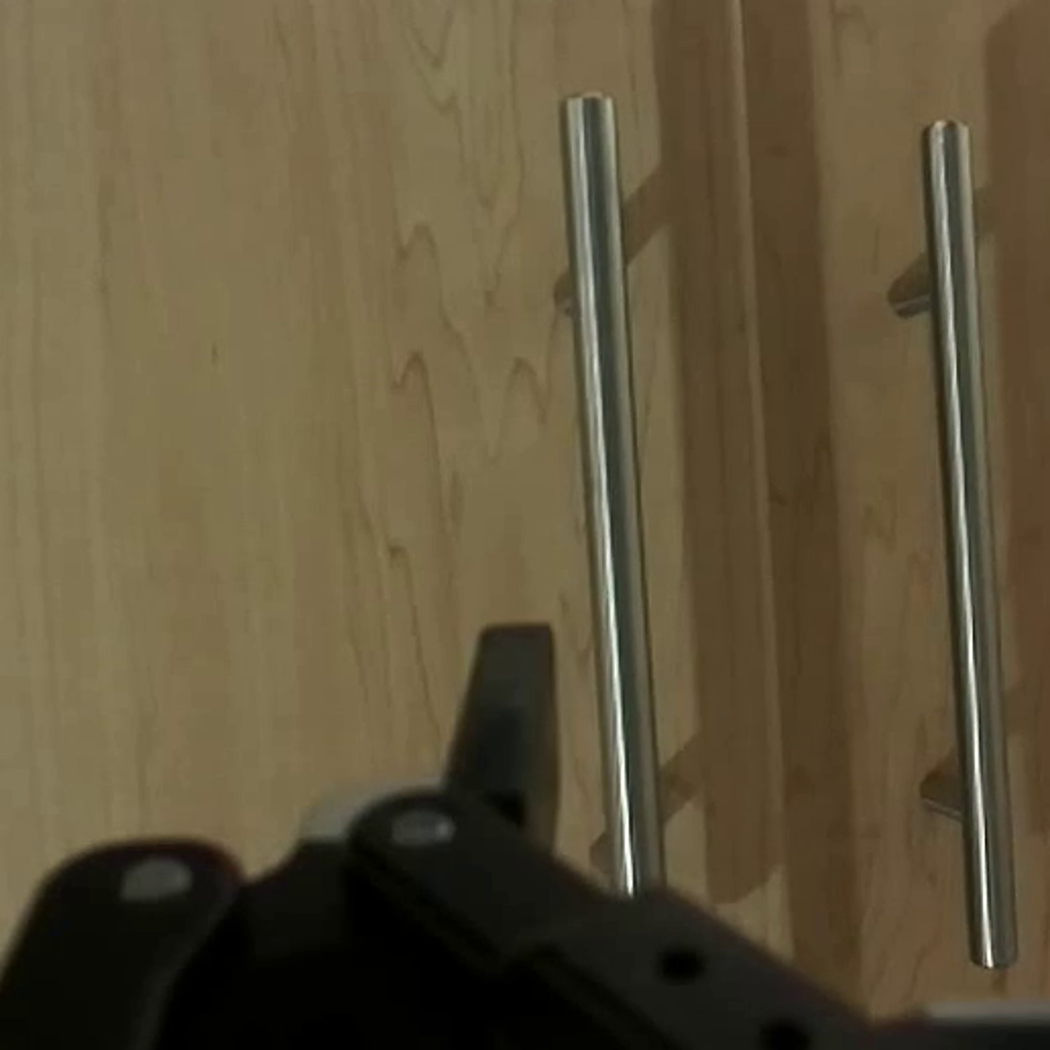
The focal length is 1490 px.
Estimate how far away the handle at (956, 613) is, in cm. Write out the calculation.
Physical size: about 20.3 cm
Edge pixels: (925, 130), (980, 964)
Size in the image = sqrt((980 - 925)^2 + (964 - 130)^2) = 836 px
Depth = focal length * physical size / size in the image = 1490 * 20.3 / 836 = 36.2 cm
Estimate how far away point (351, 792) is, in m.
0.34
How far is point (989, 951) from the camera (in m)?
0.36
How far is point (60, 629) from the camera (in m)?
0.32
